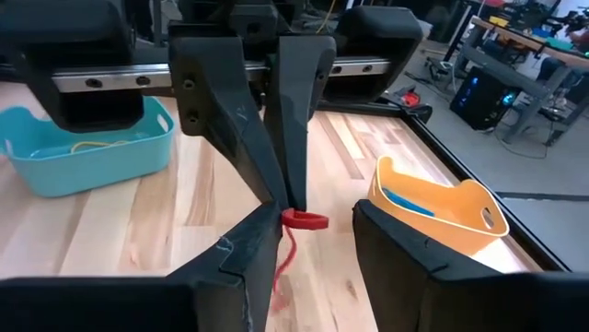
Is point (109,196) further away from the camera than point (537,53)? Nope
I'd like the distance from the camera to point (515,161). Roughly 265 centimeters
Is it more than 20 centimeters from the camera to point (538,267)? Yep
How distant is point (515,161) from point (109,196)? Roughly 320 centimeters
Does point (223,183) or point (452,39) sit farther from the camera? Point (452,39)
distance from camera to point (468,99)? Roughly 307 centimeters
